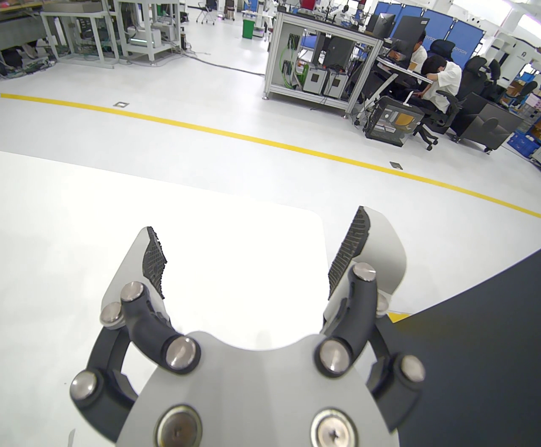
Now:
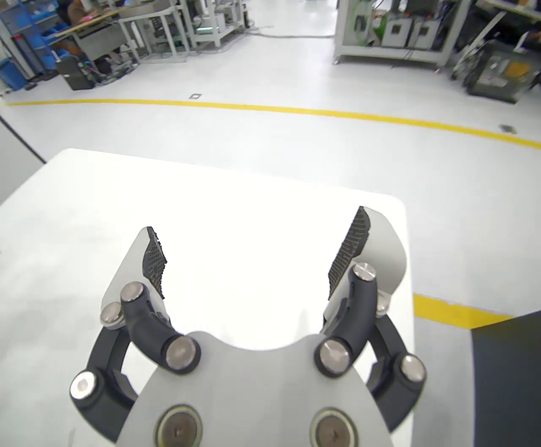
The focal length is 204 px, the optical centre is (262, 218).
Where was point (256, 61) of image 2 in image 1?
[191, 82]
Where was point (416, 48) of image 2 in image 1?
[330, 96]
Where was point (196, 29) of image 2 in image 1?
[129, 39]
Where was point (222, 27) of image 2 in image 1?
[158, 43]
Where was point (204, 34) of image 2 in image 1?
[138, 46]
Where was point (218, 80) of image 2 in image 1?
[148, 92]
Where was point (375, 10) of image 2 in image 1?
[299, 59]
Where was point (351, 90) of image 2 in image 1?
[278, 123]
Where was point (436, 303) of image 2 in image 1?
hidden
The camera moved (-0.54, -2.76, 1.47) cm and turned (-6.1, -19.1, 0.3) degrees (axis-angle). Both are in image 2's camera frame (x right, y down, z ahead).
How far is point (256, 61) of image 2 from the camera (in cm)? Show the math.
Same point in image 1: (191, 82)
Lens distortion: too large to triangulate
Depth ≈ 261.9 cm
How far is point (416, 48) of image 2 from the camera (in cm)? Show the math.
Same point in image 1: (330, 96)
Lens distortion: too large to triangulate
Depth ≈ 193.5 cm
